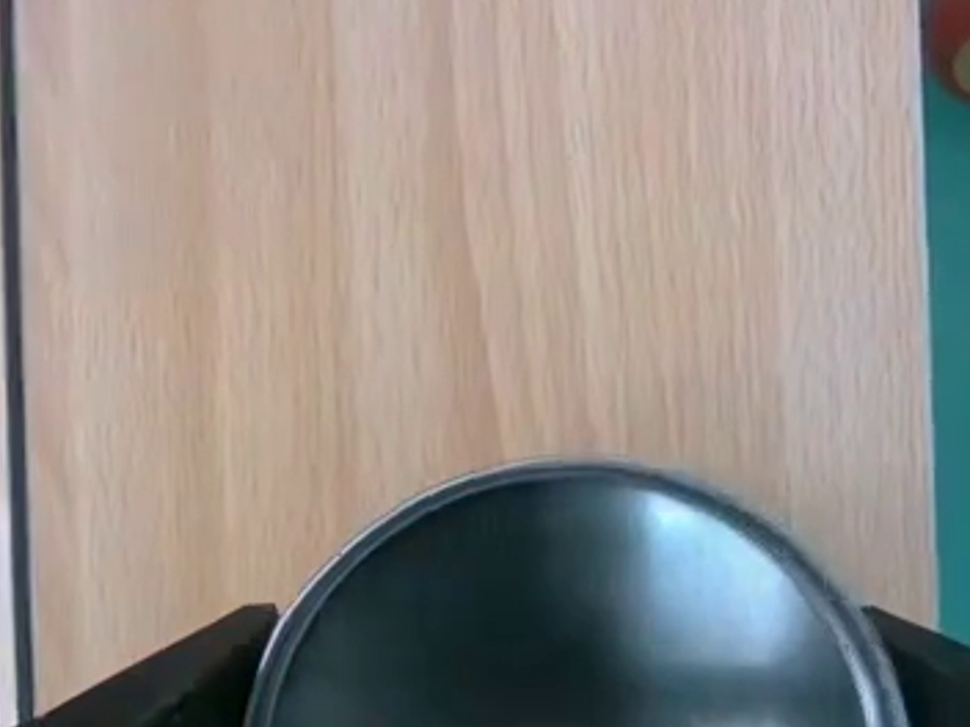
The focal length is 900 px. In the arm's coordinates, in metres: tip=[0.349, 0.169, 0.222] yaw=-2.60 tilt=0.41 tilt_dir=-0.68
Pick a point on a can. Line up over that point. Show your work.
Can: pixel (577, 722)
Spot straight below the gripper: (564, 643)
Gap right in the picture ≈ 0.002 m
Gap up in the picture ≈ -0.006 m
Picture right, in the arm's axes = (cos(yaw), sin(yaw)) = (cos(-2.60), sin(-2.60)) = (-0.857, -0.516)
Picture up, in the arm's axes = (-sin(yaw), cos(yaw)) = (0.516, -0.857)
Move = gap right · picture right + gap up · picture up = 0.002 · (-0.857, -0.516) + (-0.006) · (0.516, -0.857) = (-0.005, 0.004) m
Target = tip + move = (0.349, 0.169) + (-0.005, 0.004) = (0.344, 0.173) m
Distance to move = √((-0.005)² + 0.004²) = 0.006 m
Lined up before the move (within 0.02 m)? 0.006 < 0.02, so yes
